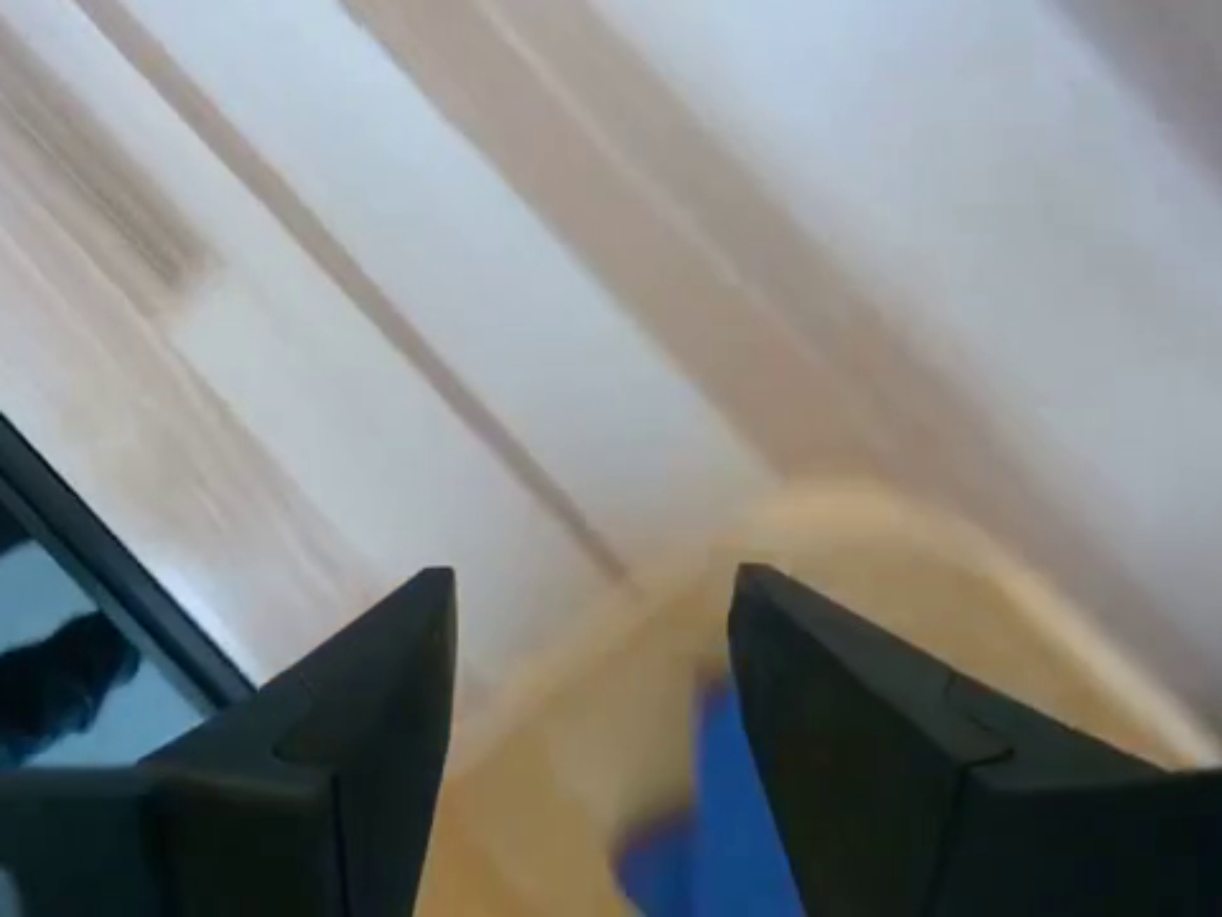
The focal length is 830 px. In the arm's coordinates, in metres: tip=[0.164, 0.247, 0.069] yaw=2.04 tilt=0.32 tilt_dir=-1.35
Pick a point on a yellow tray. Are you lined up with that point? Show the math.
Yellow tray: at (887, 551)
Going straight down, the gripper lands at: (674, 450)
Offset right in the picture ≈ 0.047 m
Offset up in the picture ≈ -0.018 m
Picture right, in the arm's axes = (cos(yaw), sin(yaw)) = (cos(2.04), sin(2.04)) = (-0.452, 0.892)
Picture up, in the arm's axes = (-sin(yaw), cos(yaw)) = (-0.892, -0.452)
Move = offset right × picture right + offset up × picture up = 0.047 × (-0.452, 0.892) + (-0.018) × (-0.892, -0.452) = (-0.005, 0.050) m
New position = tip + move = (0.164, 0.247) + (-0.005, 0.050) = (0.159, 0.297) m
Distance to move = √((-0.005)² + 0.050²) = 0.050 m
Lined up (within 0.02 m)? 0.050 ≥ 0.02, so no
